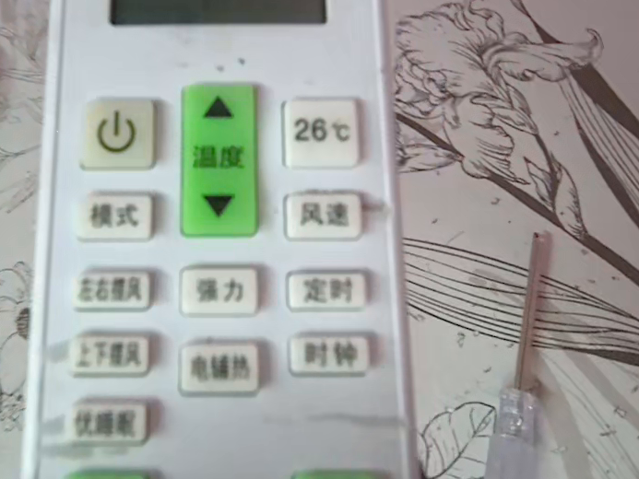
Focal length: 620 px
Seen from the camera, the spot at pixel (636, 288) lies at a depth of 30 cm.
The depth of the spot at pixel (568, 104) is 34 cm.
The picture puts the spot at pixel (93, 89) at a depth of 9 cm.
The range from the camera to the spot at pixel (473, 157) is 35 cm.
With the spot at pixel (354, 321) set to zero depth, the spot at pixel (611, 413) sits at 20 cm.
